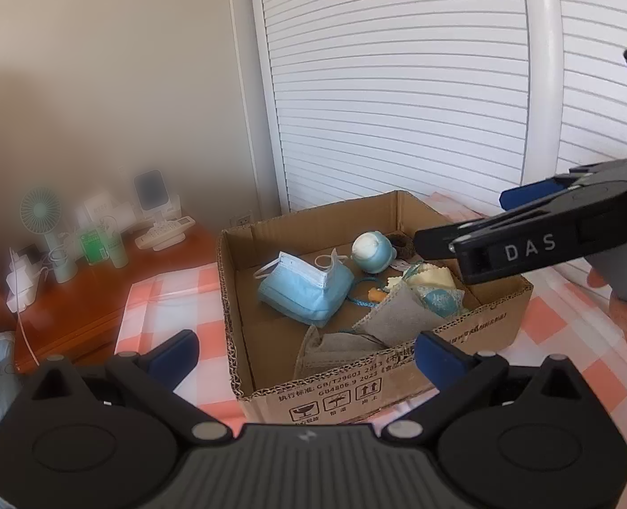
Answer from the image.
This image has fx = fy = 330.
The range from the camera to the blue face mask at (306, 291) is 30.4 centimetres.
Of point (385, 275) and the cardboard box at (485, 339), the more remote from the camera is point (385, 275).
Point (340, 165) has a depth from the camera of 78.1 centimetres.
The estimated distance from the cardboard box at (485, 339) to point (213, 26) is 95.1 centimetres.
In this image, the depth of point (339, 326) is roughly 30.9 centimetres.
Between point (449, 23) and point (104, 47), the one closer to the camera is point (449, 23).
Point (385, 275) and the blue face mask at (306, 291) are 11.2 centimetres apart.
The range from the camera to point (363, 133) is 67.1 centimetres.
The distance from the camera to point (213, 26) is 73.0 centimetres.
